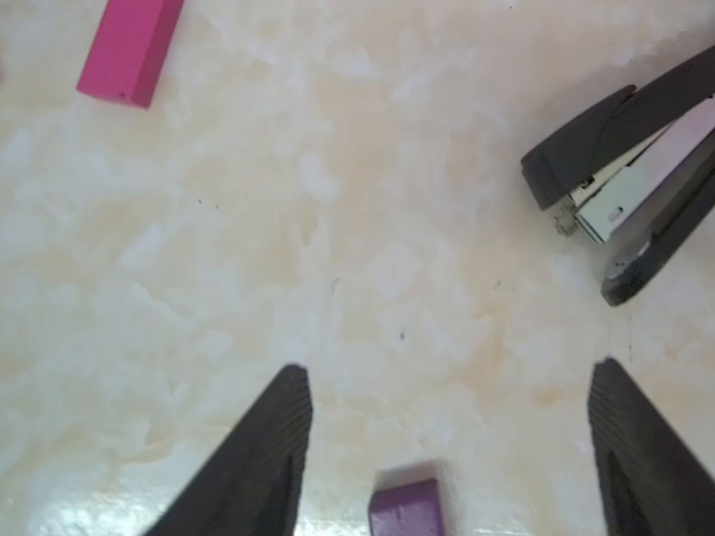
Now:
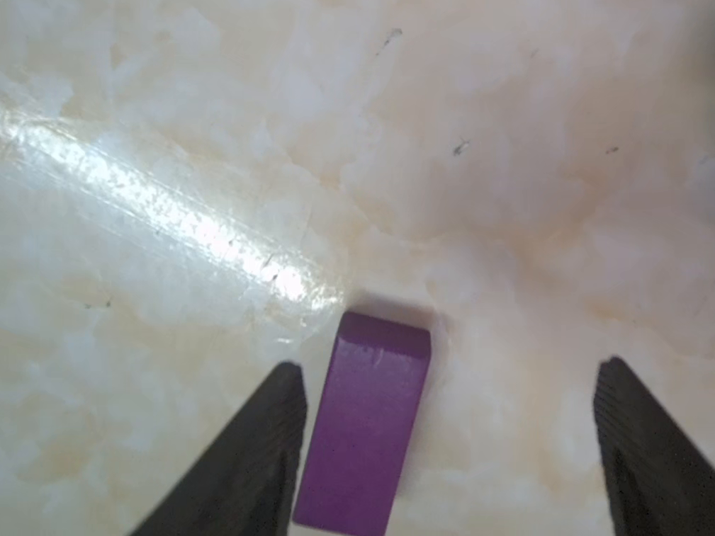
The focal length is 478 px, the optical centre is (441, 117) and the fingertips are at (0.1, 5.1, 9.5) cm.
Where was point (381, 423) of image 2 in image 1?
out of view
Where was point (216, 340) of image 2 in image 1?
out of view
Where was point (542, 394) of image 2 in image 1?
[536, 486]
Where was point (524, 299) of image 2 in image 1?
[489, 418]
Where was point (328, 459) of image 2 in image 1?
out of view
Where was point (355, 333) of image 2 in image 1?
[381, 505]
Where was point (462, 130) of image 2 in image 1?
[399, 321]
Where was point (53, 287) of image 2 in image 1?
out of view
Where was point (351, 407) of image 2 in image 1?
out of view
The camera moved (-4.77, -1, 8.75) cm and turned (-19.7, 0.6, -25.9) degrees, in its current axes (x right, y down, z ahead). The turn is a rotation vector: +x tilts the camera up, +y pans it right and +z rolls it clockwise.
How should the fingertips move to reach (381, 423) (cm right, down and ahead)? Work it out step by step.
Match in image 1: out of view, so can't triangulate
Depth by eye ≈ 14.3 cm
Right of the camera ≈ -1.8 cm
Down from the camera ≈ 8.6 cm
Offset = (right, down, depth) − fingertips = (-1.8, 8.6, 14.3) − (0.1, 5.1, 9.5) = (-1.9, 3.5, 4.8) cm
Between the fingers? no
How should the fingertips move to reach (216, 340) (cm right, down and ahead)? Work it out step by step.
Match in image 1: out of view, so can't triangulate
Depth by eye ≈ 15.2 cm
Right of the camera ≈ -7.2 cm
Down from the camera ≈ 6.7 cm
Offset = (right, down, depth) − fingertips = (-7.2, 6.7, 15.2) − (0.1, 5.1, 9.5) = (-7.3, 1.6, 5.7) cm
Between the fingers? no
